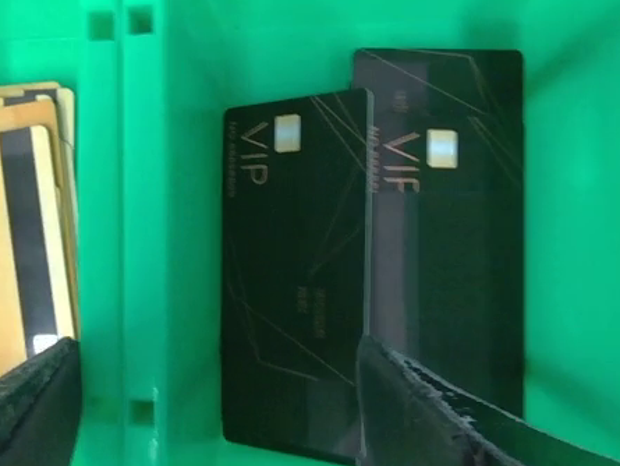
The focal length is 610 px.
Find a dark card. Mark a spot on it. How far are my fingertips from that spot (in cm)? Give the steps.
Where the fingertips would meet: at (221, 348), depth: about 14.9 cm
Dark card: at (296, 141), depth: about 18.4 cm
Forward = object depth - fingertip depth = 18.4 - 14.9 = 3.5 cm
Right of the fingertips: about 2.2 cm
Down from the fingertips: about -5.8 cm
Distance = sqrt(forward^2 + right^2 + down^2) = sqrt(3.5^2 + 2.2^2 + (-5.8)^2) = 7.1 cm
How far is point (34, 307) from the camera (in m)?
0.206
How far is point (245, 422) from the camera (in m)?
0.189
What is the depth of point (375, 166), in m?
0.177
